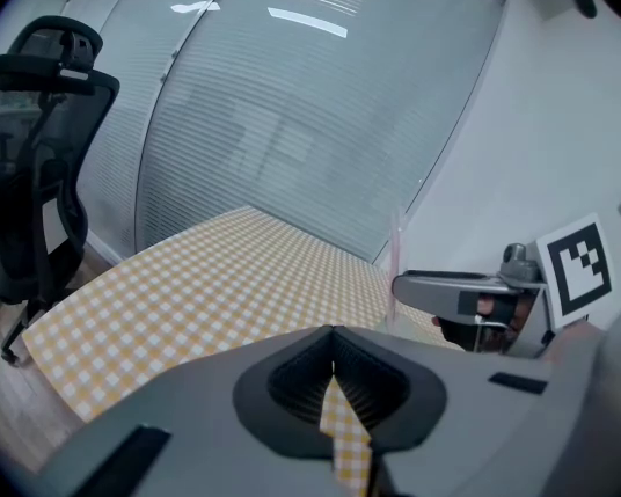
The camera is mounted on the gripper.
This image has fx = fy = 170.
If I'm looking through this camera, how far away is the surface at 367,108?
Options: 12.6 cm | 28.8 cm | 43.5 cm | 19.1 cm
43.5 cm
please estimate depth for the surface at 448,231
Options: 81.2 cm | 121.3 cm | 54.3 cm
54.3 cm
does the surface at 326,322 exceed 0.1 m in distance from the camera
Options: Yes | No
Yes
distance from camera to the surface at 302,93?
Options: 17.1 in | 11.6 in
17.1 in
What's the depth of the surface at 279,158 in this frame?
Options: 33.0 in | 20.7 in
20.7 in
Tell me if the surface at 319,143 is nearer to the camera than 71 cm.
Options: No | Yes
Yes
